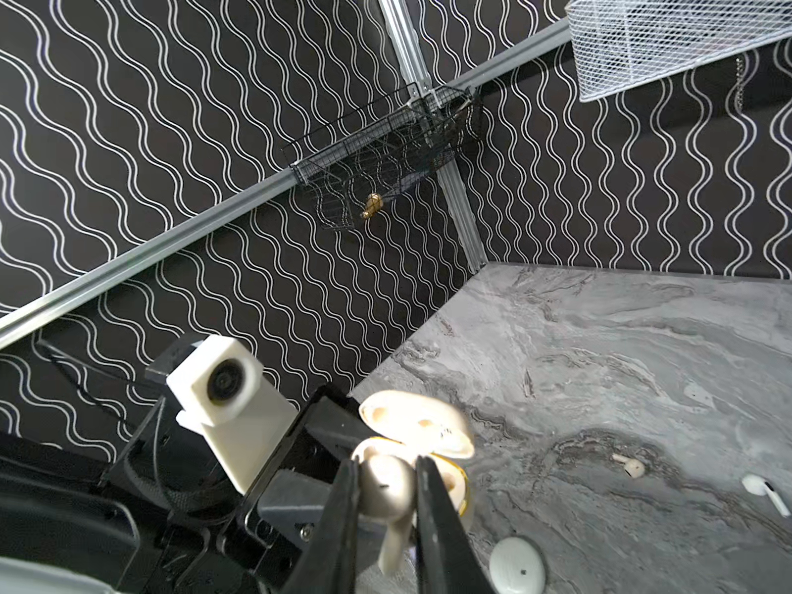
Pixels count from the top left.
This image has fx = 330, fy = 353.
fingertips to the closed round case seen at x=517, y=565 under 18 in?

yes

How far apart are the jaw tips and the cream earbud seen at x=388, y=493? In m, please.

around 0.008 m

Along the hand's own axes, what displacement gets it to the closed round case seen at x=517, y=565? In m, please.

0.123 m right / 0.265 m down / 0.103 m forward

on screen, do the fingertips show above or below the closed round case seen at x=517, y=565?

above

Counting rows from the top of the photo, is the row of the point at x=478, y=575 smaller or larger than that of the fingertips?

larger

